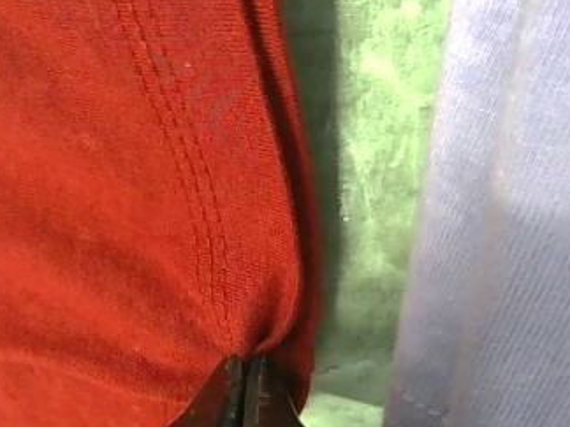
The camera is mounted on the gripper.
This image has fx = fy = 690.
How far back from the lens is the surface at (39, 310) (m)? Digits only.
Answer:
0.161
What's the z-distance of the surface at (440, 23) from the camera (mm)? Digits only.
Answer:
115
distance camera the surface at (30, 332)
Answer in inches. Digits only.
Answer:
6.5
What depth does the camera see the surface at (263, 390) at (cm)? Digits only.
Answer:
11.8
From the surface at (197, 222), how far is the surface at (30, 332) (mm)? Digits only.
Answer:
59
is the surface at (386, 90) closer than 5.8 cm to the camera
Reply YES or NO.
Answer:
NO
